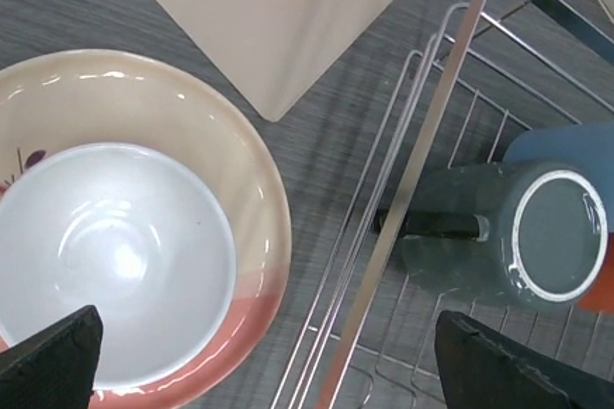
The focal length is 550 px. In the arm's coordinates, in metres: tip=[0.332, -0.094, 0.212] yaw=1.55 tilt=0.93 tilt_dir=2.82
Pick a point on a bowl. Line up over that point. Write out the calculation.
Bowl: pixel (110, 259)
Spot straight below the gripper: (164, 284)
Gap right in the image ≈ -0.027 m
Gap up in the image ≈ 0.014 m
Image right, in the arm's axes = (cos(yaw), sin(yaw)) = (cos(1.55), sin(1.55)) = (0.021, 1.000)
Image up, in the arm's axes = (-sin(yaw), cos(yaw)) = (-1.000, 0.021)
Move = gap right × image right + gap up × image up = -0.027 × (0.021, 1.000) + 0.014 × (-1.000, 0.021) = (-0.015, -0.027) m
Goal = tip + move = (0.332, -0.094) + (-0.015, -0.027) = (0.317, -0.121) m
Length of the move = √((-0.015)² + (-0.027)²) = 0.031 m
Lined up before moving (within 0.02 m)? 0.031 ≥ 0.02, so no
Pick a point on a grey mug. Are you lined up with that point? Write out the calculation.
Grey mug: pixel (538, 245)
Spot straight below the gripper: (164, 284)
Gap right in the image ≈ 0.179 m
Gap up in the image ≈ 0.022 m
Image right, in the arm's axes = (cos(yaw), sin(yaw)) = (cos(1.55), sin(1.55)) = (0.021, 1.000)
Image up, in the arm's axes = (-sin(yaw), cos(yaw)) = (-1.000, 0.021)
Move = gap right × image right + gap up × image up = 0.179 × (0.021, 1.000) + 0.022 × (-1.000, 0.021) = (-0.018, 0.179) m
Goal = tip + move = (0.332, -0.094) + (-0.018, 0.179) = (0.314, 0.085) m
Length of the move = √((-0.018)² + 0.179²) = 0.180 m
Lined up (within 0.02 m)? 0.180 ≥ 0.02, so no
